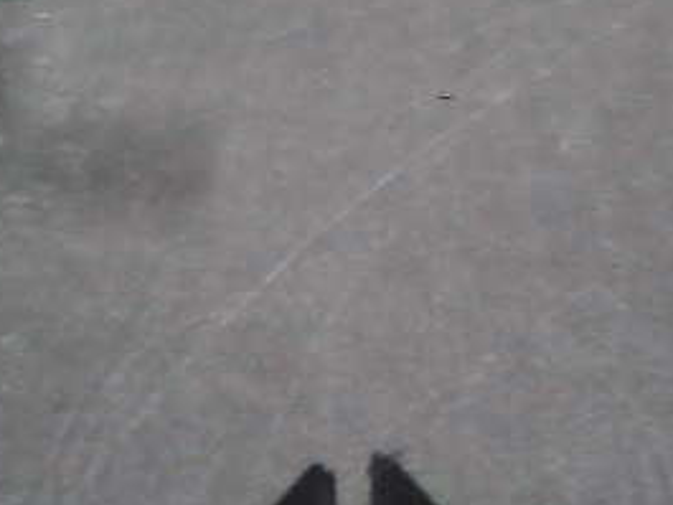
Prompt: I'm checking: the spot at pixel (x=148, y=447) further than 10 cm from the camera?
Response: Yes.

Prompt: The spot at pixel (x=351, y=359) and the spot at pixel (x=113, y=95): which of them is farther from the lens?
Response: The spot at pixel (x=113, y=95) is more distant.

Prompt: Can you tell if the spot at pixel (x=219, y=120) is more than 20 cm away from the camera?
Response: Yes.

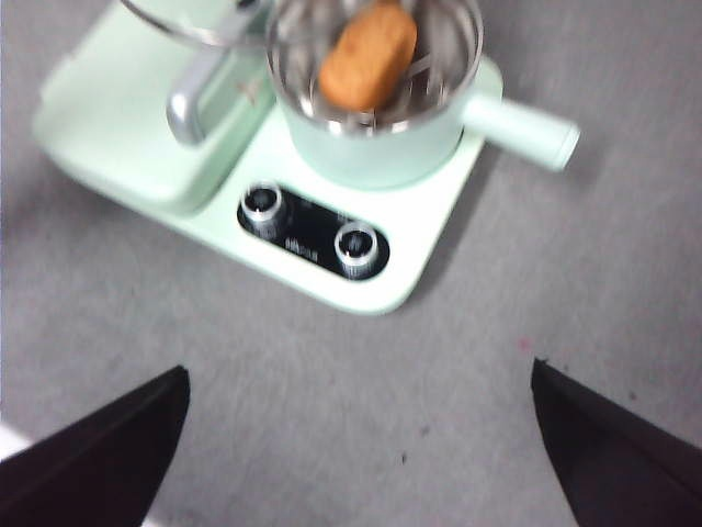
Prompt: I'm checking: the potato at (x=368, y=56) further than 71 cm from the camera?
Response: No.

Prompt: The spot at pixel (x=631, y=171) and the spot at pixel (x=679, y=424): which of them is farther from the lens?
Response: The spot at pixel (x=631, y=171) is more distant.

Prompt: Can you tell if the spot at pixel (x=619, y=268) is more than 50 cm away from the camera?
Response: No.

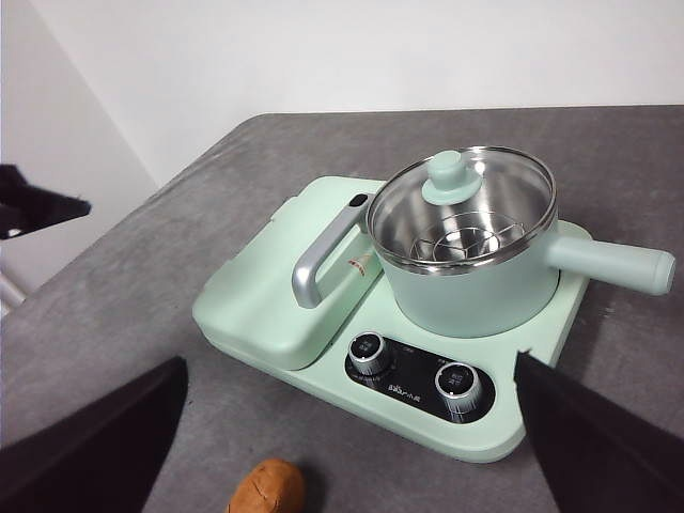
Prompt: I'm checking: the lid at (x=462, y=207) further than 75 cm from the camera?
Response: No.

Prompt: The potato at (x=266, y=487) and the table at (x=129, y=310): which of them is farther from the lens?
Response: The table is more distant.

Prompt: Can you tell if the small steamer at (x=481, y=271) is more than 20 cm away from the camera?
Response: Yes.

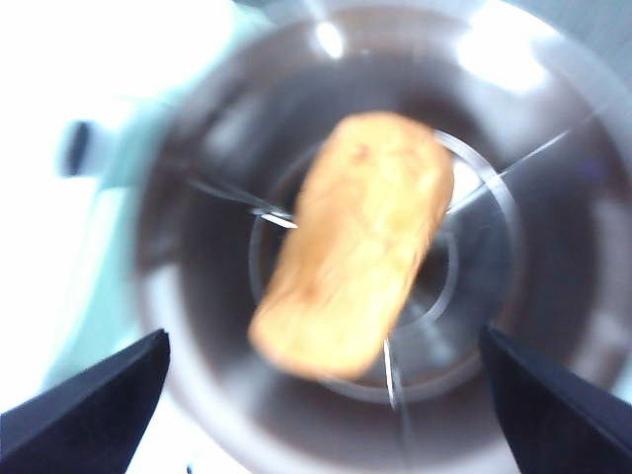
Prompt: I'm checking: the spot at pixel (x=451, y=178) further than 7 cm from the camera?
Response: Yes.

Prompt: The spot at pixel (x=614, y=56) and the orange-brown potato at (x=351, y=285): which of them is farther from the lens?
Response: The spot at pixel (x=614, y=56) is more distant.

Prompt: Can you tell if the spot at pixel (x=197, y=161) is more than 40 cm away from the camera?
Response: No.

